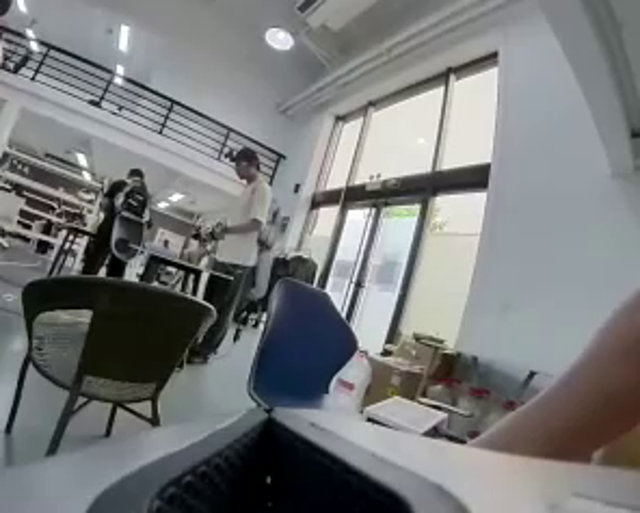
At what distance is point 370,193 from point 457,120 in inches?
63.61

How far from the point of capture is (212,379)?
2.235m

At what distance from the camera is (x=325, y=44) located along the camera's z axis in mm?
5297

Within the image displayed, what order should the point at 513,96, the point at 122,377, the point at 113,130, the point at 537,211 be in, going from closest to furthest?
the point at 122,377, the point at 537,211, the point at 513,96, the point at 113,130

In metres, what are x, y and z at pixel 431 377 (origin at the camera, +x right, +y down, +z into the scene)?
(0.939, 0.999, 2.615)

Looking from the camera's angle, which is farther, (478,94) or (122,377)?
(478,94)

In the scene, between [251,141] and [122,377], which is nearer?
[122,377]

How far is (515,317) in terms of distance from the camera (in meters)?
2.615

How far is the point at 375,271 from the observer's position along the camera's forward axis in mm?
4553

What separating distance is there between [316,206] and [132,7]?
202.90 inches

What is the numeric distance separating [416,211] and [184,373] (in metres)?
3.408

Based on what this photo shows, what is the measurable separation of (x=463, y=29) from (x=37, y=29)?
7.696 meters

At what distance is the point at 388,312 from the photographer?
4.134 m

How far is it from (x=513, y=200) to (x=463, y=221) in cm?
78.4

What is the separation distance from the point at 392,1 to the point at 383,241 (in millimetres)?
3802

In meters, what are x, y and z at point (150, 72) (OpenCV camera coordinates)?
(-3.068, -3.465, 5.075)

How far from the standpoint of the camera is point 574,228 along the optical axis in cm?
243.8

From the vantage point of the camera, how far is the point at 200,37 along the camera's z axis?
5287 mm

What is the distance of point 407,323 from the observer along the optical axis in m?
3.841

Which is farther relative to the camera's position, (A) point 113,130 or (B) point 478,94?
(A) point 113,130

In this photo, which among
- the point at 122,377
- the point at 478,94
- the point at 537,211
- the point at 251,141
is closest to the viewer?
the point at 122,377

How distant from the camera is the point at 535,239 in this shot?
105.36 inches

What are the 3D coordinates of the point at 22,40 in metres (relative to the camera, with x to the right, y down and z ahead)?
(-5.190, -3.972, 3.748)
